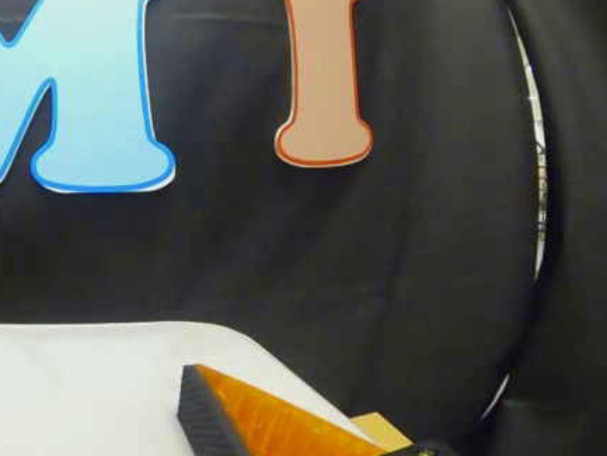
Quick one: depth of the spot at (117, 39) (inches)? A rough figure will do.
15
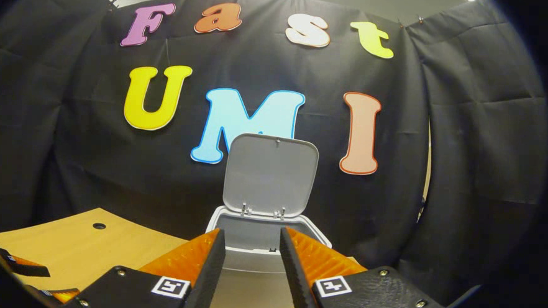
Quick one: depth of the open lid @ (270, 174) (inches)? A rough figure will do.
16
